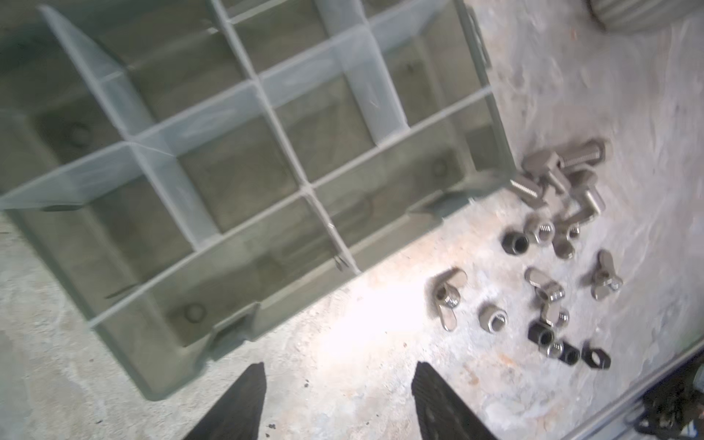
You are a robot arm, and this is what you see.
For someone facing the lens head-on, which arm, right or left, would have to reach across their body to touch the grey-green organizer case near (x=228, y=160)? left
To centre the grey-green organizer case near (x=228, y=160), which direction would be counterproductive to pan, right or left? right
